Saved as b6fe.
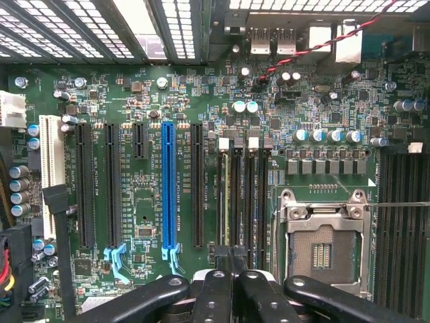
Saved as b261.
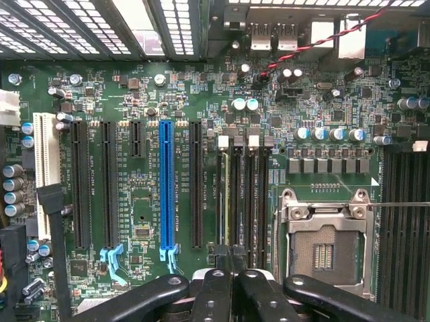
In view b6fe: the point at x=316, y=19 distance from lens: 16.2 centimeters.
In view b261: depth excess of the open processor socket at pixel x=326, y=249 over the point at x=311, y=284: 10.5 centimeters.
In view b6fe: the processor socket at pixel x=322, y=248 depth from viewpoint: 20.2 centimeters.
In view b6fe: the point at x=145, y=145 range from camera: 18.8 centimeters.
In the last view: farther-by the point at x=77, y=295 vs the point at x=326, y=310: 11.1 centimeters.
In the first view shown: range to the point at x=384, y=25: 17.0 centimeters.
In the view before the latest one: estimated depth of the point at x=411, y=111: 19.7 centimeters.
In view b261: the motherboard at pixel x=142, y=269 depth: 19.6 centimeters.
